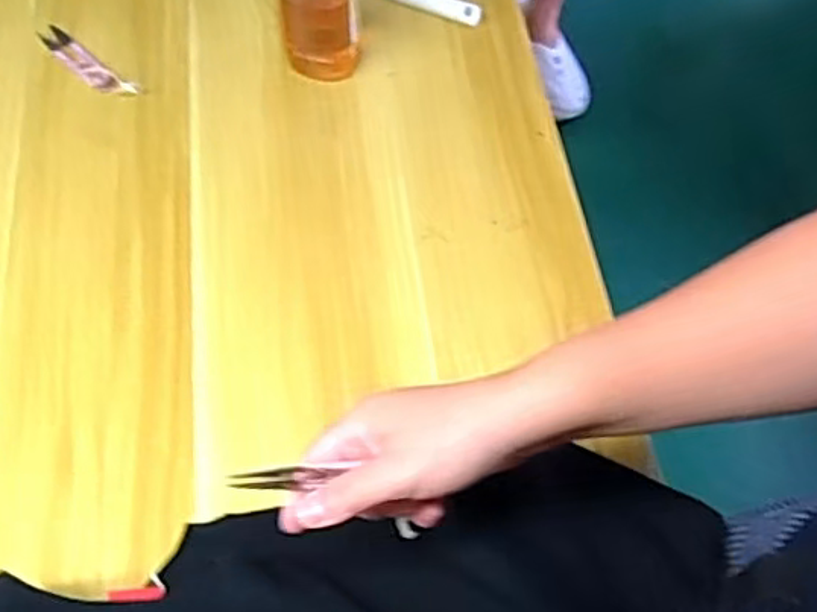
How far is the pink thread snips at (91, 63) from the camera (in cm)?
76.9
